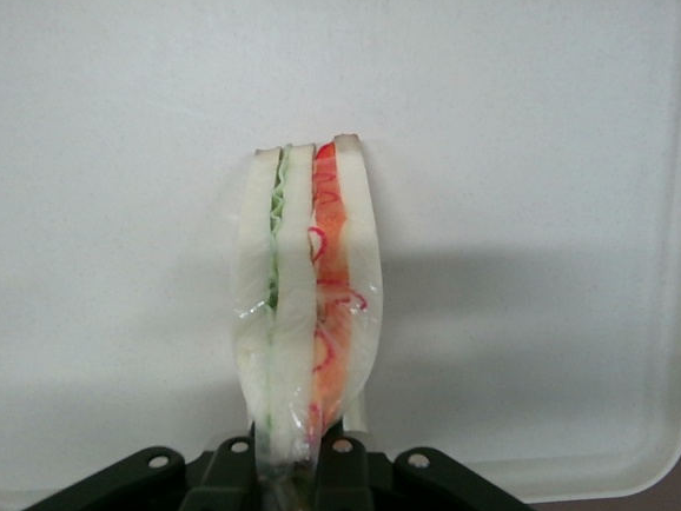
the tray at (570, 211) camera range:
22.0 centimeters
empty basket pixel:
not in the image
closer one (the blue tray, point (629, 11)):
not in frame
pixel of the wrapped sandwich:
(306, 319)
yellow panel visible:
false
